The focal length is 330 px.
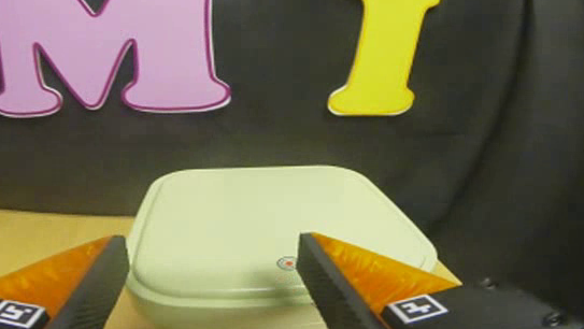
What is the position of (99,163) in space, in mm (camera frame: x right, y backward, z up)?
(-309, -465, -4)

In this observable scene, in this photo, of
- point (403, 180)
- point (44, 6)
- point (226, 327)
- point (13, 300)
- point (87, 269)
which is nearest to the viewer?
point (13, 300)

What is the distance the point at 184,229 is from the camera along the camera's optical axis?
0.710ft

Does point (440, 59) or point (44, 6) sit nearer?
point (44, 6)

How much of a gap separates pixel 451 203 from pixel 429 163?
21.2 cm

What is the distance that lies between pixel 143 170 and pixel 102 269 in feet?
1.422

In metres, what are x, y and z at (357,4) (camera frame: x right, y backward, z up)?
(0.111, -0.412, 0.254)

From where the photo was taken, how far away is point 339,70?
1.556ft

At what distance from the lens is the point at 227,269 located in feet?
0.614

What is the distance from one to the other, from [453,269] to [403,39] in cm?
71.7

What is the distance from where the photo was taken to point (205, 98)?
44.1 centimetres

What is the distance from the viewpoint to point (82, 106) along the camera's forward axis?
1.269ft

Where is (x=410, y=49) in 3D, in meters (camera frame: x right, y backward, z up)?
(0.211, -0.485, 0.204)

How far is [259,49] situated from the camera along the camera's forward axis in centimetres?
41.8

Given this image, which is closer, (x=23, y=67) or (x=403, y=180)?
(x=23, y=67)

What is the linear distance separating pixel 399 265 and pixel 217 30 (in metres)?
0.381

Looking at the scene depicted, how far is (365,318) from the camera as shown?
0.086 metres

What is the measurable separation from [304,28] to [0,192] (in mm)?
654

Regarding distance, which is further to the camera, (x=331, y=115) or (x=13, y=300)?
(x=331, y=115)

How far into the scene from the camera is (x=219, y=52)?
40.2cm

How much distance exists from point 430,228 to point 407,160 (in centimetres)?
33.1

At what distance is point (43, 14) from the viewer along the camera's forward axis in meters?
0.275

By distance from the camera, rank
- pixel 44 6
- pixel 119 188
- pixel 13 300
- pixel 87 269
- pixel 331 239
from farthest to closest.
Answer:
pixel 119 188 → pixel 44 6 → pixel 331 239 → pixel 87 269 → pixel 13 300
